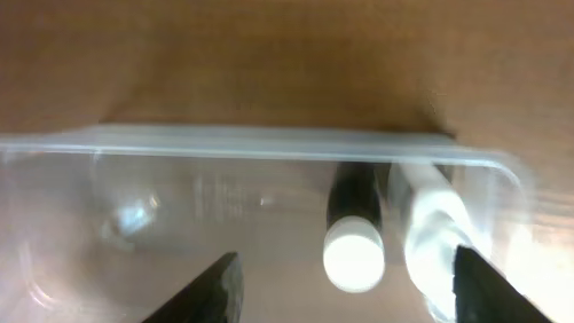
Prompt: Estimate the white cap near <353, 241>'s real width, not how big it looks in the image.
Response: 29 millimetres

